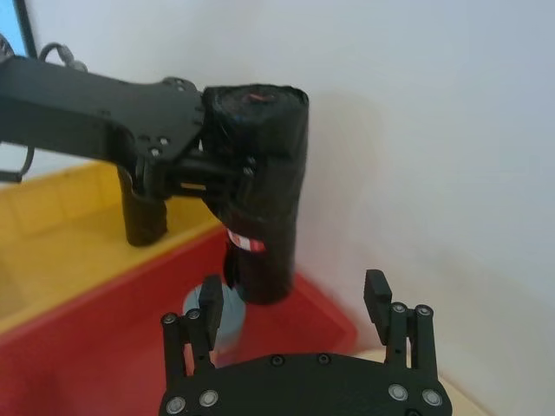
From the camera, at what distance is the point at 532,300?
202 millimetres

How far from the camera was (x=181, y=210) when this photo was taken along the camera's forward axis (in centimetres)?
42.0

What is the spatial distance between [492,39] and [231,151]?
15.0 centimetres

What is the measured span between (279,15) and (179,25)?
6.13 inches

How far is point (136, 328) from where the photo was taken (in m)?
0.32

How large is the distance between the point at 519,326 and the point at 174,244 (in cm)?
28.0

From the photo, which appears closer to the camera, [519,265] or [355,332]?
[519,265]

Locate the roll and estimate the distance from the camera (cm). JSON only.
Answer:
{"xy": [261, 198], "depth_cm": 16.8}

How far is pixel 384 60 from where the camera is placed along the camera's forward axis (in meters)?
0.23

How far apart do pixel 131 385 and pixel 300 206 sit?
217mm

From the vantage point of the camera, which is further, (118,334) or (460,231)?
(118,334)

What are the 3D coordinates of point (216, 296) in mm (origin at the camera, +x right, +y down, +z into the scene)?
(-28, 40, 153)

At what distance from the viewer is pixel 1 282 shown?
35.3cm

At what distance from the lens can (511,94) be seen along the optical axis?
0.18 m

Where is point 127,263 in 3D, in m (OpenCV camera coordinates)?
(-0.134, 0.049, 0.300)

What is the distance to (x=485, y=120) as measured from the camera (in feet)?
0.63

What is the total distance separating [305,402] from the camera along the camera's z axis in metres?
0.10

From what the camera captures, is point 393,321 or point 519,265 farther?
point 519,265
